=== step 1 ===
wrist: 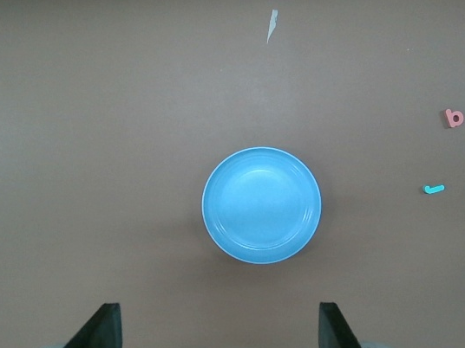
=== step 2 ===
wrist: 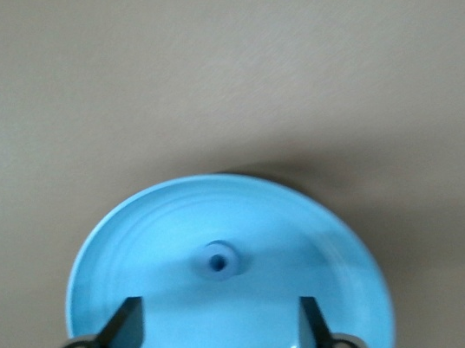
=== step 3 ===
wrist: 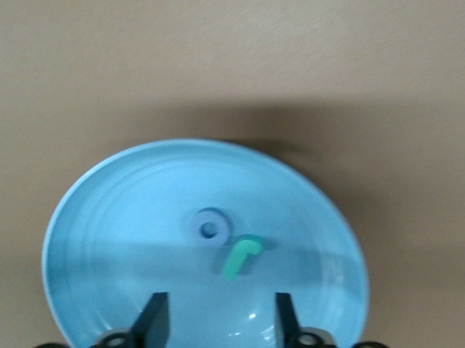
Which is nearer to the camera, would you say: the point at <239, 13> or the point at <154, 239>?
the point at <239, 13>

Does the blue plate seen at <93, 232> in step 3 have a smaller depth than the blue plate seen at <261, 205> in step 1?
yes

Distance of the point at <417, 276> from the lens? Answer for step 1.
57.5 centimetres

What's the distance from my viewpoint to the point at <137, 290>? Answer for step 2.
22.0 centimetres

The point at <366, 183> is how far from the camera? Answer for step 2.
19.7 centimetres

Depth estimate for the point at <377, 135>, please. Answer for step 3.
18.5 centimetres

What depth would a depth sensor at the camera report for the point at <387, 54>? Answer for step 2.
18.3 centimetres

